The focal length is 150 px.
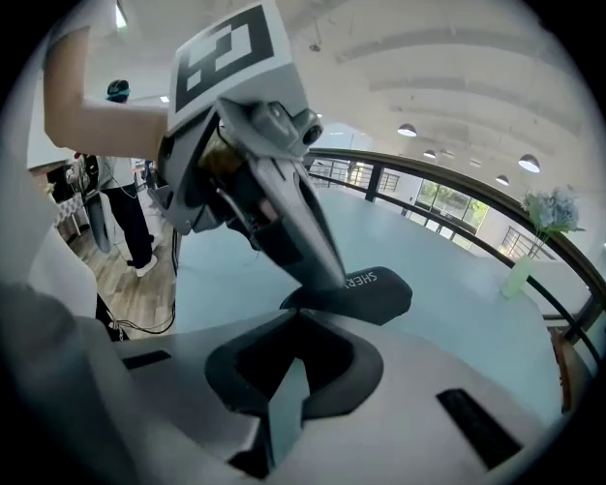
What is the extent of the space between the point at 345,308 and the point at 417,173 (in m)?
0.778

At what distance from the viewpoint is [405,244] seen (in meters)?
0.353

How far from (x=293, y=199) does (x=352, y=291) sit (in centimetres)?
9.6

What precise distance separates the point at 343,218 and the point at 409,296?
13.33 inches

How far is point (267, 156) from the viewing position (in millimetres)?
79

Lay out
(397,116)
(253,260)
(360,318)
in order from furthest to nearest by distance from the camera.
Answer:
(397,116) → (253,260) → (360,318)

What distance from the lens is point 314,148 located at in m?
1.101

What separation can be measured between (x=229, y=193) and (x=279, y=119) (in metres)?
0.060

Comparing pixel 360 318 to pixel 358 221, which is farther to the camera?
pixel 358 221

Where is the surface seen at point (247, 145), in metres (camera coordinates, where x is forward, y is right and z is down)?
(0.062, -0.028, -0.048)

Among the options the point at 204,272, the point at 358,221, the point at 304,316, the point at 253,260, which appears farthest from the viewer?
the point at 358,221

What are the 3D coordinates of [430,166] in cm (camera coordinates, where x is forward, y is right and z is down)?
(49.3, 58.3, -34.0)

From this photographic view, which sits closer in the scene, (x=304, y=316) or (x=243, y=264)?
(x=304, y=316)

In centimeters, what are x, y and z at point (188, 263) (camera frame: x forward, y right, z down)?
(19.9, -18.5, 3.6)

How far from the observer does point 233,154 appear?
0.258ft

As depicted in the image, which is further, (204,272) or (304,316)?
(204,272)

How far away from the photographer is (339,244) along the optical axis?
0.312 metres

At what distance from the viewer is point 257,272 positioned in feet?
0.694

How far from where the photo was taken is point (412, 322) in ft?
0.524

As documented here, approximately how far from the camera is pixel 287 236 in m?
0.092

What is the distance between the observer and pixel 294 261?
10.2 cm

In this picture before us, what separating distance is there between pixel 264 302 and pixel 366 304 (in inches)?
4.59

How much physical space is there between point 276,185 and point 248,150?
25mm
